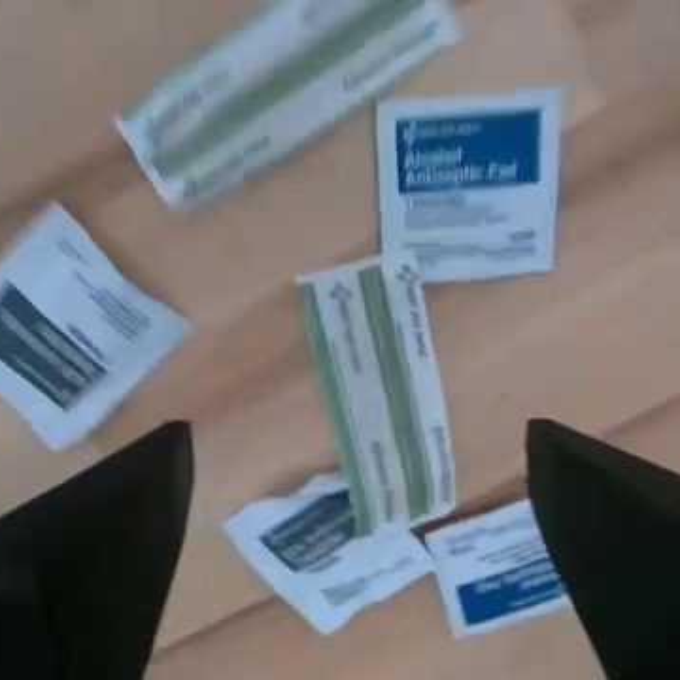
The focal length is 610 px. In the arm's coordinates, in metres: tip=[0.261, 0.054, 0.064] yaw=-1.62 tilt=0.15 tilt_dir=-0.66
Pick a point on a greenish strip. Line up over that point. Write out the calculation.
Greenish strip: at (382, 393)
Spot straight below the gripper: (322, 353)
Offset right in the picture ≈ 0.019 m
Offset up in the picture ≈ -0.012 m
Picture right, in the arm's axes = (cos(yaw), sin(yaw)) = (cos(-1.62), sin(-1.62)) = (-0.049, -0.999)
Picture up, in the arm's axes = (-sin(yaw), cos(yaw)) = (0.999, -0.049)
Move = offset right · picture right + offset up · picture up = 0.019 · (-0.049, -0.999) + (-0.012) · (0.999, -0.049) = (-0.013, -0.018) m
Target = tip + move = (0.261, 0.054) + (-0.013, -0.018) = (0.248, 0.036) m
Length of the move = √((-0.013)² + (-0.018)²) = 0.022 m
Lined up before the move (within 0.02 m)? 0.022 ≥ 0.02, so no
